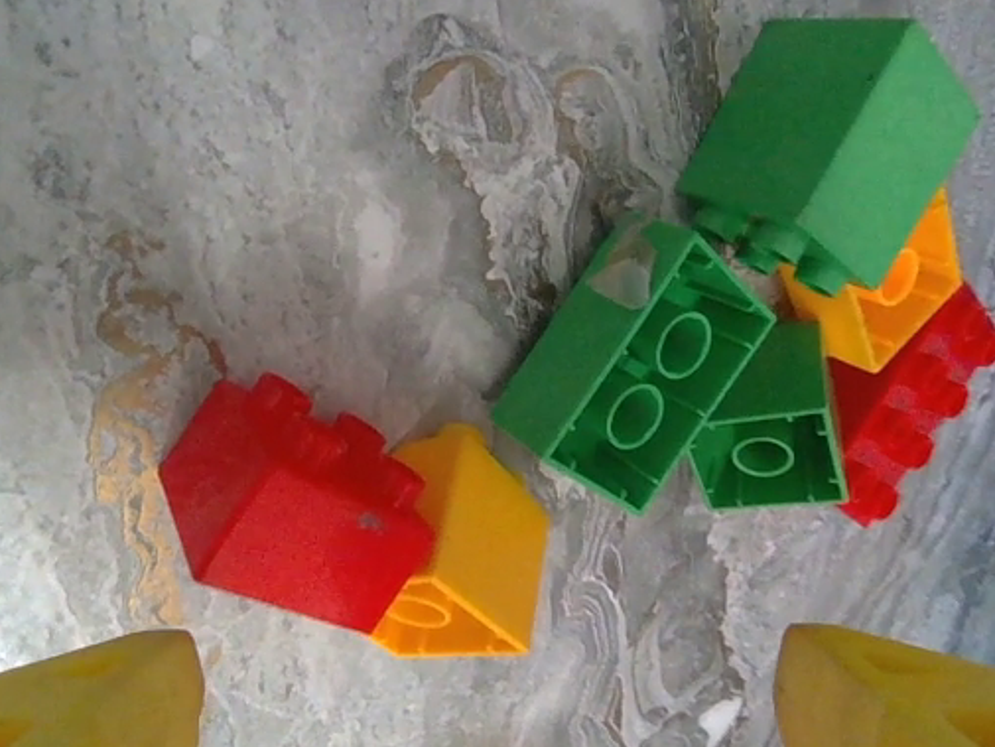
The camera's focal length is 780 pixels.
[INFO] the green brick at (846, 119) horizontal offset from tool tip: 6 centimetres right
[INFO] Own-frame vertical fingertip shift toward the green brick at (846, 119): up
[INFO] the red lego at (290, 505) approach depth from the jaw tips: 2 centimetres
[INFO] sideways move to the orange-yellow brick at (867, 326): 9 centimetres right
